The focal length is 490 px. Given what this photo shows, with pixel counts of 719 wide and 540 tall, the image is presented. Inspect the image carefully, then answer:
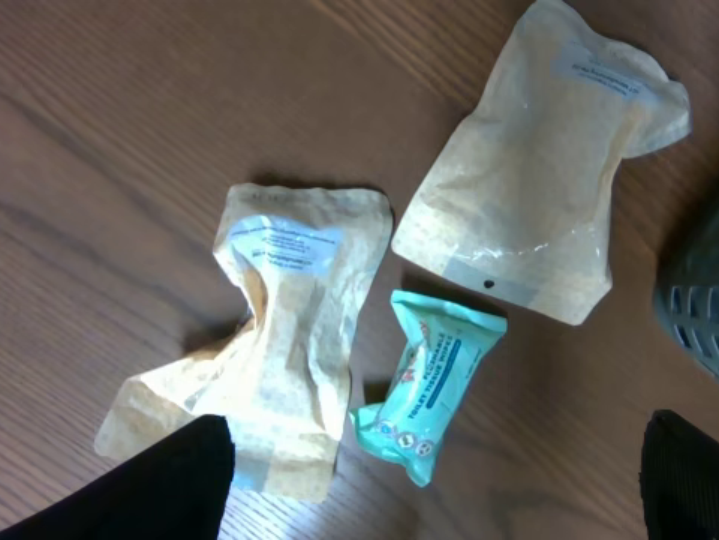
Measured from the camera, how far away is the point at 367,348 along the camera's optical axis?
365 mm

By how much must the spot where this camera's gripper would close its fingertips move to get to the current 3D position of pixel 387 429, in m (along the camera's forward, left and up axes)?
(0.230, -0.010, -0.073)

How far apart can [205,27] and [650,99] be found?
0.315 m

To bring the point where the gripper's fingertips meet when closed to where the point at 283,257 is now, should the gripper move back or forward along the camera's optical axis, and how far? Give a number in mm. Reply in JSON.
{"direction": "forward", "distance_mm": 216}

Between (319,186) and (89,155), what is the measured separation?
16.7 cm

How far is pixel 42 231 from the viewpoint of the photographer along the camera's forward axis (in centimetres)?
37.4

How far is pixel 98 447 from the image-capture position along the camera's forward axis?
0.311 metres

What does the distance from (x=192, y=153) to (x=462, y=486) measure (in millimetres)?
319

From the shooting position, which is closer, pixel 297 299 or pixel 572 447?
pixel 297 299

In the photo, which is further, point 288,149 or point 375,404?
point 288,149

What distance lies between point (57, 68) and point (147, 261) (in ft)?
0.500

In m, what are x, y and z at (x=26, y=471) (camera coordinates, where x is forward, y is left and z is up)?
(0.378, 0.242, -0.147)

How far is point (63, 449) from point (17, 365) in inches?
2.74

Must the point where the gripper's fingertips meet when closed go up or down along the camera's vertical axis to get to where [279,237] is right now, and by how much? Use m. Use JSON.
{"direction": "up", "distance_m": 0.054}

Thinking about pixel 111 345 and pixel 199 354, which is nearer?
pixel 199 354

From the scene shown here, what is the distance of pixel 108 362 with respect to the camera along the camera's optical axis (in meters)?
0.374

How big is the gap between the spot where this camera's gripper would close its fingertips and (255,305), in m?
0.229

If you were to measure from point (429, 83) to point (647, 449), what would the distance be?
0.322 m

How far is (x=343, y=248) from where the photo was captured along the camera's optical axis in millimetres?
332

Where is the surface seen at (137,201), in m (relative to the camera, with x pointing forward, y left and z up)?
(0.370, 0.160, 0.049)

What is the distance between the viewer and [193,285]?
0.369 metres

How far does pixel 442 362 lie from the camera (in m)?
0.318

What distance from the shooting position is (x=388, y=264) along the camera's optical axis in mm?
363

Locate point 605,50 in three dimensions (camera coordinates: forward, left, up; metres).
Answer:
(0.326, -0.174, 0.155)

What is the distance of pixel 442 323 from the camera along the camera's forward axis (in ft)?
1.069
